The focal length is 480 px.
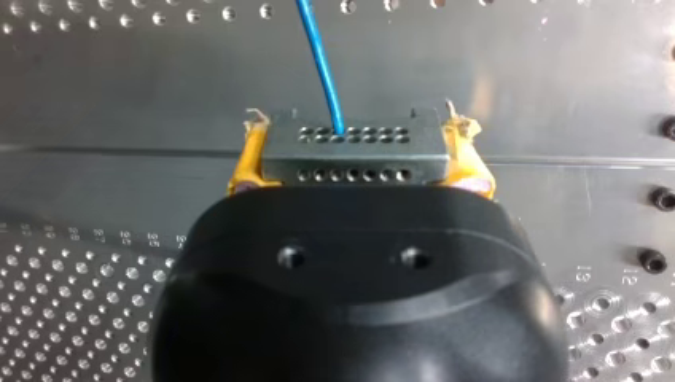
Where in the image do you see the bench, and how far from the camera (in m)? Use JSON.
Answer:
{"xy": [516, 96], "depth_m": 0.211}

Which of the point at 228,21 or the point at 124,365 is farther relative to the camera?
the point at 124,365

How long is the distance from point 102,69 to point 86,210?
0.092m

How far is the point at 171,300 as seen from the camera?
0.259 feet

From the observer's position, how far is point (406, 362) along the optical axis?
6.7 cm

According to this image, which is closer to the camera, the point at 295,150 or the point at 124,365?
the point at 295,150

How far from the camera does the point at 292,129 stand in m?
0.129

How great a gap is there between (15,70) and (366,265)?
29.5cm

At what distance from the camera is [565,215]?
222mm

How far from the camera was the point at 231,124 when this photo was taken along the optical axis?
254mm

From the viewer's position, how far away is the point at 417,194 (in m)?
0.091

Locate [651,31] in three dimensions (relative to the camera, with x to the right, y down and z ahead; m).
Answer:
(0.125, -0.066, 0.189)

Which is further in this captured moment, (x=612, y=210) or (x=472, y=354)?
(x=612, y=210)

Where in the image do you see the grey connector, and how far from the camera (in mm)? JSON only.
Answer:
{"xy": [355, 147], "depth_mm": 121}

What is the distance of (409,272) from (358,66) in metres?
0.168

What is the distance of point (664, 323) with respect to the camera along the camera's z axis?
0.225m

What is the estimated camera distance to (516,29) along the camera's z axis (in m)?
0.202

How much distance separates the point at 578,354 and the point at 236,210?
0.730 feet

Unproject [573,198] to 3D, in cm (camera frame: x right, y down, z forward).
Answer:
(10.8, 0.1, 21.8)
